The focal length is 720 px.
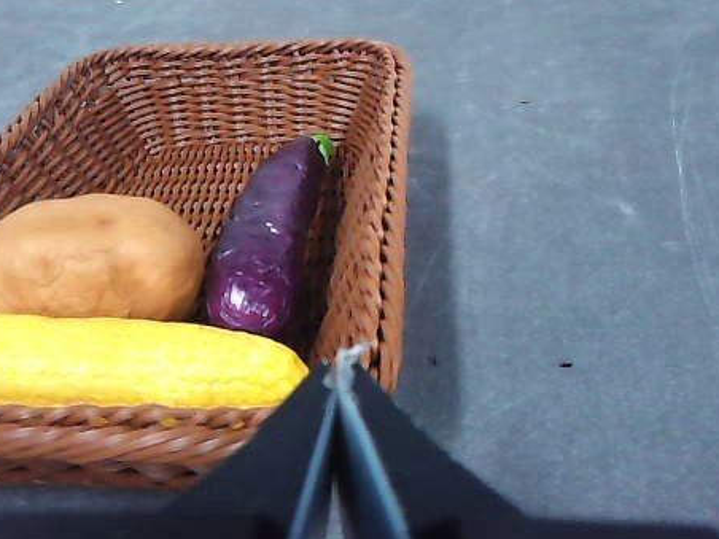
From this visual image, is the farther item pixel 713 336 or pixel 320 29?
pixel 320 29

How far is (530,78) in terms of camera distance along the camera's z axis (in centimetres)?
49.7

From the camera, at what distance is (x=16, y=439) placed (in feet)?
0.625

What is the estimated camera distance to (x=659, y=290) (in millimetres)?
320

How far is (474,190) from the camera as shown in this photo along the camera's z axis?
39.1 cm

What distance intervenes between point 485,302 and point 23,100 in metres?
0.382

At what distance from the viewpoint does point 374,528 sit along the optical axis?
0.306 feet

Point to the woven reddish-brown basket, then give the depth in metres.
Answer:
[142, 99], 0.412 metres

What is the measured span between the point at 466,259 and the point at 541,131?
5.44 inches

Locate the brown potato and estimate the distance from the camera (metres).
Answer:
(81, 256), 0.251 metres

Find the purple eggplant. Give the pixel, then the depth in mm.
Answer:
[266, 240], 273 mm

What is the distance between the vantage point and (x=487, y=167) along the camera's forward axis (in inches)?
16.08

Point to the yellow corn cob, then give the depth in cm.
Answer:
[112, 361], 23.0 cm

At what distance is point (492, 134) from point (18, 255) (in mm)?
285

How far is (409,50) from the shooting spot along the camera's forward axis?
0.552 m

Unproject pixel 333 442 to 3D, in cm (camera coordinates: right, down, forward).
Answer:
(-0.4, 2.6, 10.9)

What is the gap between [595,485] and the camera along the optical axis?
24.6 cm

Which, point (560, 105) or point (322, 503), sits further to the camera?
point (560, 105)

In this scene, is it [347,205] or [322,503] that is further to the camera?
[347,205]

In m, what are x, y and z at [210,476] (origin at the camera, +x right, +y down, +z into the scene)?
(-0.018, 0.025, 0.087)

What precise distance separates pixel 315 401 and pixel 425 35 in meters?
0.510
